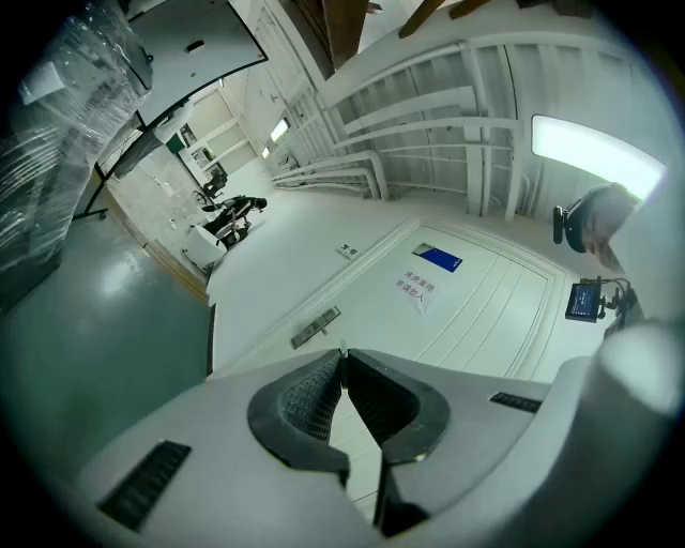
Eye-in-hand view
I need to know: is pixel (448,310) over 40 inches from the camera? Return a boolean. false
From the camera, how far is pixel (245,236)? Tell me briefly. It's roughly 114.0 inches from the lens.
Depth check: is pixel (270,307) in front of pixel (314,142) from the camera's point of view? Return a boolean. true
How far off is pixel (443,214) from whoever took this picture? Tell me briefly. 43.8 inches, roughly.
